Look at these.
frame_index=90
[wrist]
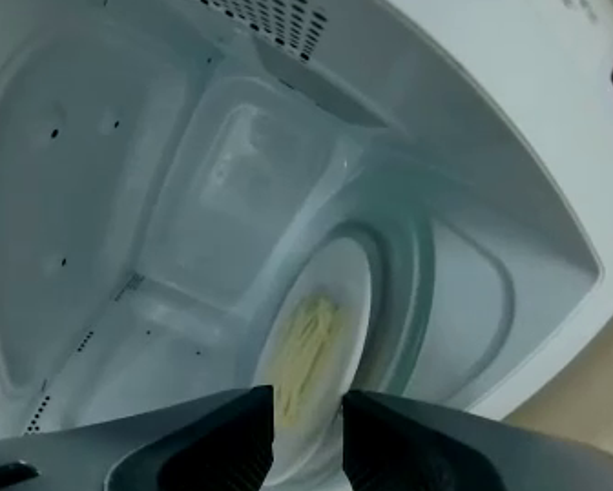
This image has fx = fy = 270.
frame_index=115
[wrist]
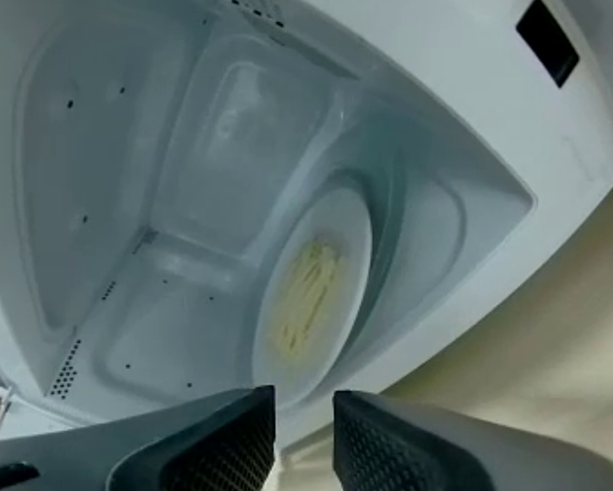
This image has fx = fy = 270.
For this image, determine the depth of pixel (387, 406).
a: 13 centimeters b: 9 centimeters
b
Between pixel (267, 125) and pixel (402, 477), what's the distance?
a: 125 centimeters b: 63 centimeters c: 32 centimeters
c
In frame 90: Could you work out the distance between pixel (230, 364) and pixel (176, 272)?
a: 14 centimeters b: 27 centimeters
a
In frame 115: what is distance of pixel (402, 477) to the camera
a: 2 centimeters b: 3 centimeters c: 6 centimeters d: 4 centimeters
c
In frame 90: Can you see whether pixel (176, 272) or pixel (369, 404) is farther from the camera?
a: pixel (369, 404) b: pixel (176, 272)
b
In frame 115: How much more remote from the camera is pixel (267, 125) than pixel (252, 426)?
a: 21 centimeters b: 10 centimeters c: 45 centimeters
a
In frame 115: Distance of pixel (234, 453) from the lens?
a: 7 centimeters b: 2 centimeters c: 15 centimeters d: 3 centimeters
a
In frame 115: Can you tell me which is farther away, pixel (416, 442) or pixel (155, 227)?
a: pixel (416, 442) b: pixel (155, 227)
b
